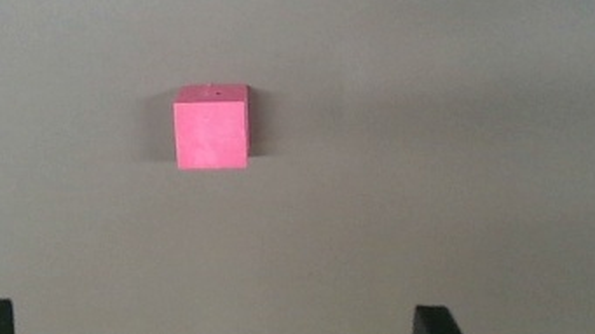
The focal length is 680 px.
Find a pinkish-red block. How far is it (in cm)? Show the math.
Location: (210, 111)
Edges: (211, 84), (211, 167)
Apparent size = 167 - 84 = 83 px
True size ≈ 7.4 cm
Depth = focal length * true size / apparent size = 680 * 7.4 / 83 = 60.6 cm
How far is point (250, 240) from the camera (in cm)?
66.0
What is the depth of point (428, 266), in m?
0.664
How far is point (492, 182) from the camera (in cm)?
64.2
